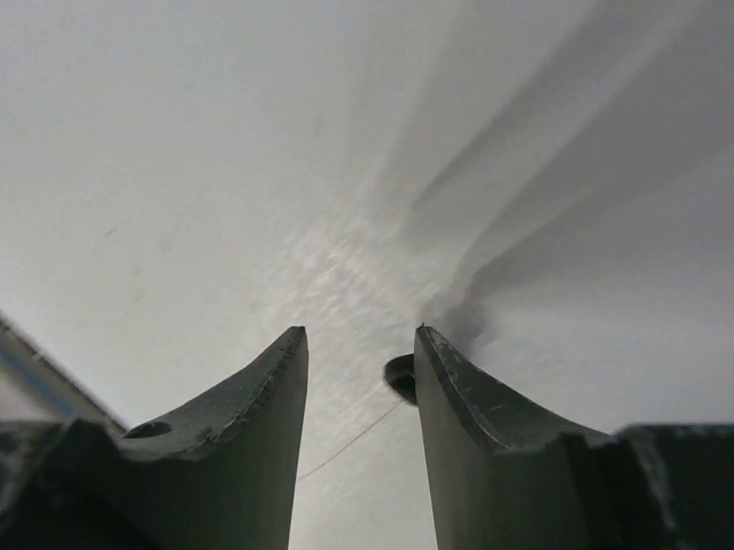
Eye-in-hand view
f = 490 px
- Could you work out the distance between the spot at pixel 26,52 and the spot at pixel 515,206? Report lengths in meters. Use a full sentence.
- The distance separating the spot at pixel 26,52 and the spot at pixel 515,206 is roughly 0.189 m.
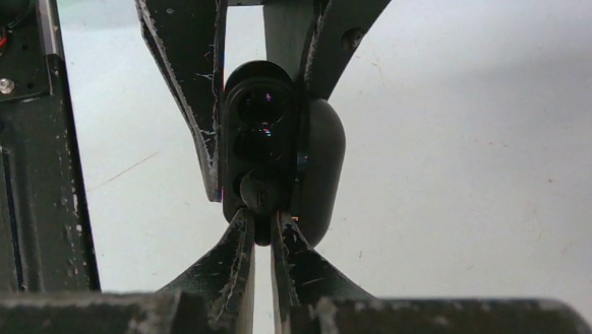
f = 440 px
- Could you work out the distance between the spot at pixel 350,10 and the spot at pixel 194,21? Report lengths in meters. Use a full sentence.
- The distance separating the spot at pixel 350,10 and the spot at pixel 194,21 is roughly 0.042 m.
